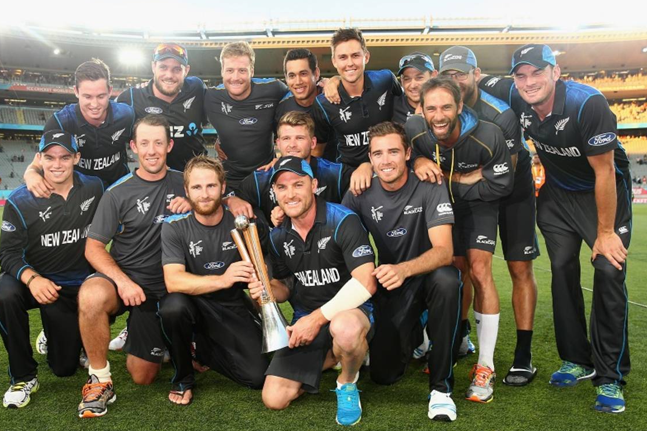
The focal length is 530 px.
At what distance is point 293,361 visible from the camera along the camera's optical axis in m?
3.52

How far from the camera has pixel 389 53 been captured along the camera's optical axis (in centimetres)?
3481

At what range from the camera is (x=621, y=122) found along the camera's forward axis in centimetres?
4047

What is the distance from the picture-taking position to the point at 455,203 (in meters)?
4.11

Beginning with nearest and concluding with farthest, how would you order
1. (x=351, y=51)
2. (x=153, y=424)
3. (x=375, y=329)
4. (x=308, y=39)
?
(x=153, y=424)
(x=375, y=329)
(x=351, y=51)
(x=308, y=39)

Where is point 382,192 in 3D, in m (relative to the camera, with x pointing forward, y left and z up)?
(3.90, -0.43, 0.17)

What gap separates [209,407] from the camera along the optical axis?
339 cm

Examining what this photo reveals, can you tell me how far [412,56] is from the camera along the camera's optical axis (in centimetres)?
487

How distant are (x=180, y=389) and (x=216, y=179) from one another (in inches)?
57.5

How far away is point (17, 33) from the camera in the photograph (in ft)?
115

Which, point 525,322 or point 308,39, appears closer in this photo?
point 525,322

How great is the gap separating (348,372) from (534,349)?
84.3 inches

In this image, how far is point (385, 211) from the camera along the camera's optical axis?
385 centimetres

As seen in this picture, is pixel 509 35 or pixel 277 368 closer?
pixel 277 368

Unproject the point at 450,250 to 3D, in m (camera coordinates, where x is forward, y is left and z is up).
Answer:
(3.62, -0.86, -0.24)

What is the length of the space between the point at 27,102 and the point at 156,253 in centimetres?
4544

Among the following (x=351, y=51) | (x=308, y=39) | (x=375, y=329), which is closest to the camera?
(x=375, y=329)

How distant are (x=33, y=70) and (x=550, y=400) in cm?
4646

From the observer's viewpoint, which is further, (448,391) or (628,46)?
(628,46)

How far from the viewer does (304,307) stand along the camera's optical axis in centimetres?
384

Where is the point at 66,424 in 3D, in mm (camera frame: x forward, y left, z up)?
(3102, 1513, -1231)

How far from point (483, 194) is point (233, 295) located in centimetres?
198

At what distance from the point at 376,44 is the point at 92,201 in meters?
31.0
